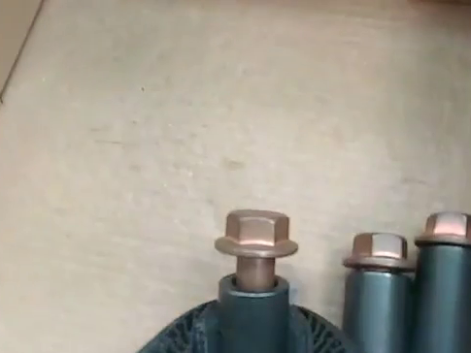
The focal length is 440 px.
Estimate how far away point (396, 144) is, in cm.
15.5
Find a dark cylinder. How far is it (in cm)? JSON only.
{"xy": [253, 319], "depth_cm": 10.9}
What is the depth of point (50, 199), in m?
0.168
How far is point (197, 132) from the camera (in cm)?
16.5
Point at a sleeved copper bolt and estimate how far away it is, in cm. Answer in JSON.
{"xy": [255, 237], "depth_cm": 10.8}
